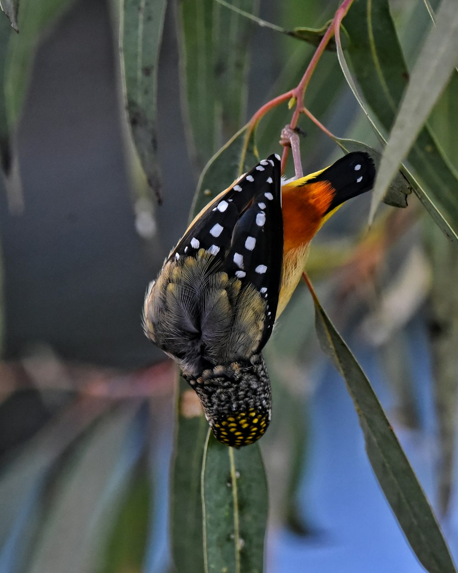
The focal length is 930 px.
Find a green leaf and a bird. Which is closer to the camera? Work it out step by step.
Green leaf: at (224, 168), depth ≈ 26.4 cm
Bird: at (244, 284), depth ≈ 23.9 cm
Comparison: 23.9 < 26.4
Closer to the camera: bird
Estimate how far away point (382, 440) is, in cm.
24.4
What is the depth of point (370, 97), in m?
0.256
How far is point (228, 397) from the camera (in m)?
0.242
